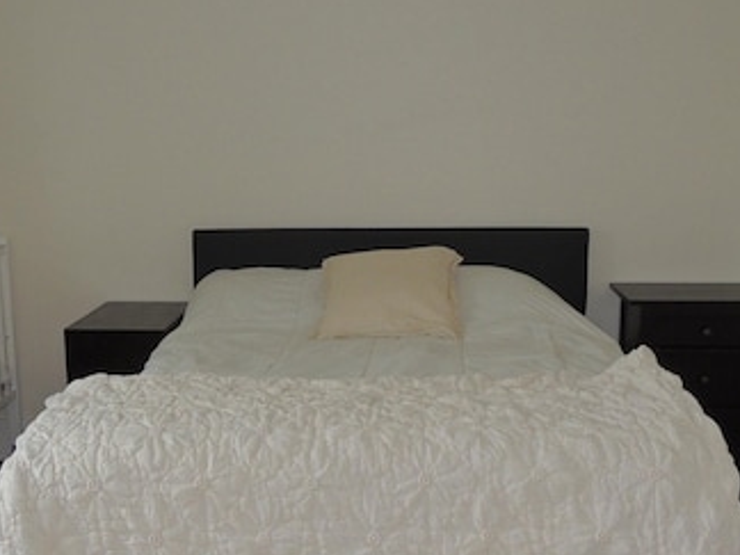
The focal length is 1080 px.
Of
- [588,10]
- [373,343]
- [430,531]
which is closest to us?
[430,531]

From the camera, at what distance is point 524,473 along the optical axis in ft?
7.28

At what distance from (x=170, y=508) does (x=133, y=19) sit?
2.50 m

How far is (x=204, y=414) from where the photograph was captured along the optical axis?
2383 millimetres

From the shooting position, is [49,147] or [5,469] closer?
[5,469]

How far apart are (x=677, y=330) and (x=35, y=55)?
264cm

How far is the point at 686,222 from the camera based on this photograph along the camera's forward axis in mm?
4228

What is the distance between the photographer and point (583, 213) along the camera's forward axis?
13.9 feet

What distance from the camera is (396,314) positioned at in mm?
3597

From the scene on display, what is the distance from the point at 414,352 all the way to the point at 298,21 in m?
1.52

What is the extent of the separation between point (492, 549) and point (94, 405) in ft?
3.15

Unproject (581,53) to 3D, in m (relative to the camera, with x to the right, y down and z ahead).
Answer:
(0.79, -0.84, 4.13)

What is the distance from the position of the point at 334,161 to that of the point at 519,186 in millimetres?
723

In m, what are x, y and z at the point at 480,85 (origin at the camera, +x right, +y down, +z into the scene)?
(0.42, -0.73, 4.17)

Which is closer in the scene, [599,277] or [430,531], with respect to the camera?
[430,531]

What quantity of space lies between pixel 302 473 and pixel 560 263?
7.21ft

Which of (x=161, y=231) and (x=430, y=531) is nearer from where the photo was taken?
(x=430, y=531)

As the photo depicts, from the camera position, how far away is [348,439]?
227 centimetres

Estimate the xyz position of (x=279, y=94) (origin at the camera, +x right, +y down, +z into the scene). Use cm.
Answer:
(-35, -71, 420)

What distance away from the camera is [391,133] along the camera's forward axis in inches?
166

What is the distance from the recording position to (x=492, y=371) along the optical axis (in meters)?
3.12

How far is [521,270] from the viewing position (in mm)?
4189

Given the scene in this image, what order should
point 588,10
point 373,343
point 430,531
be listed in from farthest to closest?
point 588,10 → point 373,343 → point 430,531
